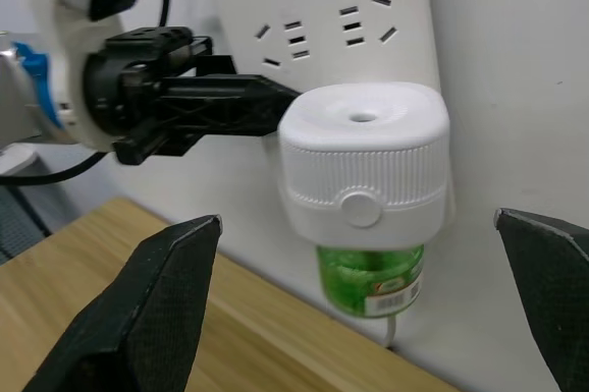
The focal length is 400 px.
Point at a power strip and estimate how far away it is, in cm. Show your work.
Position in the image: (316, 14)
Opposite edges: (220, 16), (430, 16)
Apparent size = 430 − 220 = 210 px
Real size ≈ 9.3 cm
Depth = focal length × real size / apparent size = 400 × 9.3 / 210 = 17.7 cm
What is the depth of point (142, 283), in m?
0.067
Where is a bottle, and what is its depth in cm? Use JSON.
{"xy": [368, 284], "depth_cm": 17.3}
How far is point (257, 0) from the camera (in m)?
0.172
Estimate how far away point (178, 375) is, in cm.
7.4
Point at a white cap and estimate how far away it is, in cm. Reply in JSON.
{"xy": [365, 145], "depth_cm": 12.0}
